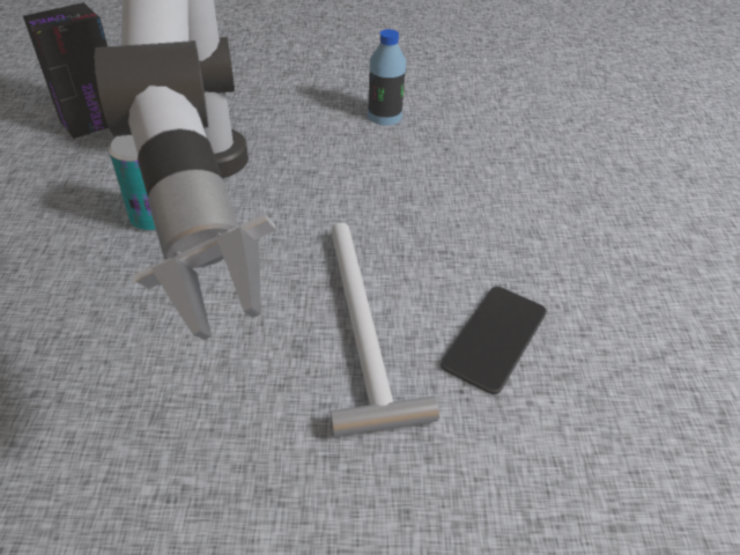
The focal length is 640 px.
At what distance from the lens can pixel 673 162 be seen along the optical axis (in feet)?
3.393

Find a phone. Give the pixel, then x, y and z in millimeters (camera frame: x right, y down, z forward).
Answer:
(494, 340), at (145, 74, 747)

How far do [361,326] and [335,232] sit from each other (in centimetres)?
16.8

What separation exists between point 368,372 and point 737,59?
1116 mm

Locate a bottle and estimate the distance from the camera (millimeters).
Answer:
(386, 80), 1024 millimeters

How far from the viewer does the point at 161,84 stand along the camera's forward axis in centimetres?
51.9

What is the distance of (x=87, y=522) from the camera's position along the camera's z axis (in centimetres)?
58.8

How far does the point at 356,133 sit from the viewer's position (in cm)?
106.3

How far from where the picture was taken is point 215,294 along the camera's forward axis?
795mm

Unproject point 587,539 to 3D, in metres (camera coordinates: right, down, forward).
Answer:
(0.202, 0.243, 0.592)

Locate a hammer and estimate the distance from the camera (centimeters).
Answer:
(370, 360), 69.9 centimeters

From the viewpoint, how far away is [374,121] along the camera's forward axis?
42.76 inches

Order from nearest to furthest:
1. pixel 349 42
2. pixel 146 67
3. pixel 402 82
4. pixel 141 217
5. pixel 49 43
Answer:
pixel 146 67 < pixel 141 217 < pixel 49 43 < pixel 402 82 < pixel 349 42

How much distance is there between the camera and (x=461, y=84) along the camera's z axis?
46.89 inches

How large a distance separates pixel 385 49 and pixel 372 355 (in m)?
0.537

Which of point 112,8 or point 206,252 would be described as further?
point 112,8

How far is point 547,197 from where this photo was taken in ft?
3.142

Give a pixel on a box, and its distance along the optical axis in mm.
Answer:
(71, 64), 952 mm

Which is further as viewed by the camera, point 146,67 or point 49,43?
point 49,43

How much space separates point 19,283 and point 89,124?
34.2 centimetres

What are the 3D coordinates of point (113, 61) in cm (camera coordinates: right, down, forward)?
(-20.6, -17.4, 51.4)
